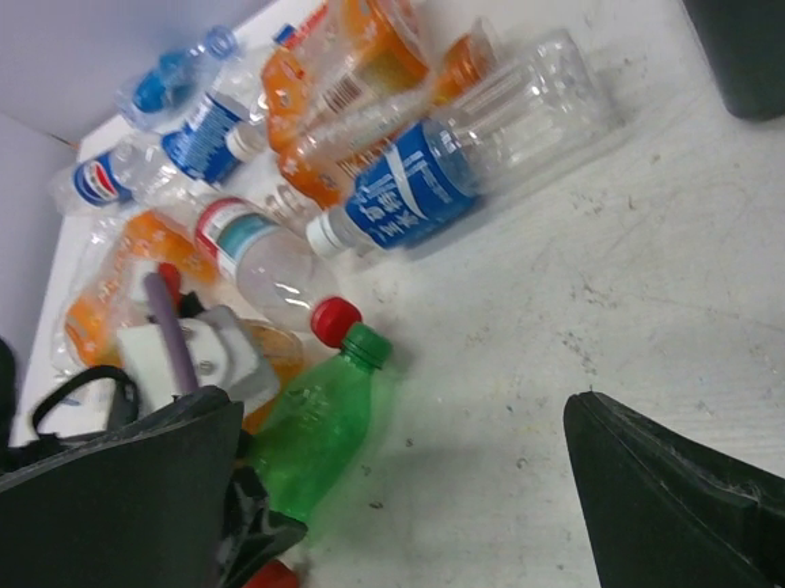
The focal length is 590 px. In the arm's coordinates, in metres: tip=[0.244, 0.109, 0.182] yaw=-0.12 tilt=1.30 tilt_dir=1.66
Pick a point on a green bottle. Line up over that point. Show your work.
Green bottle: at (313, 433)
Going straight down, the gripper lands at: (629, 468)
Offset right in the image: about -0.176 m
Offset up in the image: about 0.030 m
Image right, in the arm's axes = (cos(yaw), sin(yaw)) = (cos(-0.12), sin(-0.12)) = (0.993, -0.120)
Image up, in the arm's axes = (-sin(yaw), cos(yaw)) = (0.120, 0.993)
Move = offset right * image right + offset up * image up = -0.176 * (0.993, -0.120) + 0.030 * (0.120, 0.993) = (-0.171, 0.051) m
Target = tip + move = (0.244, 0.109) + (-0.171, 0.051) = (0.073, 0.160) m
Distance to move = sqrt((-0.171)^2 + 0.051^2) = 0.178 m
Lined up to begin with (within 0.02 m)? 0.178 >= 0.02, so no
